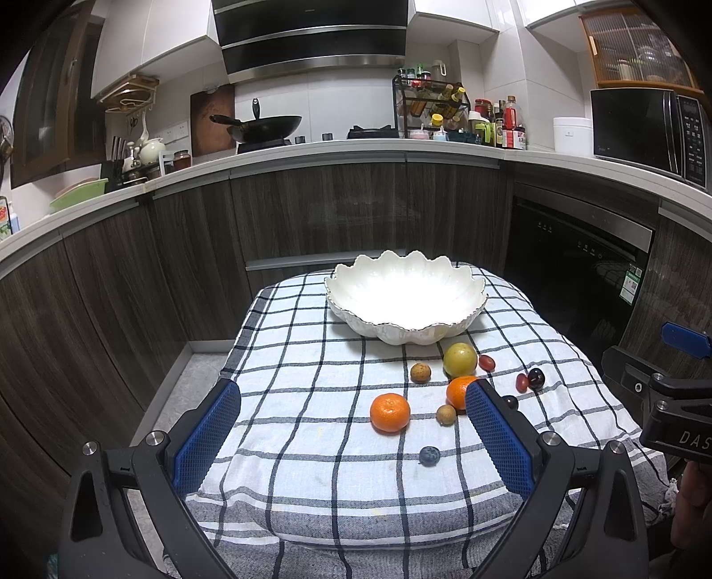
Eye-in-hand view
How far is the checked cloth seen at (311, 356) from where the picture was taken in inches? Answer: 16.0
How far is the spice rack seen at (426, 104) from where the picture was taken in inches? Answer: 39.8
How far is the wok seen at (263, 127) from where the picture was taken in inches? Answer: 33.8
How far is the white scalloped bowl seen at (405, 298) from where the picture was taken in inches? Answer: 21.4
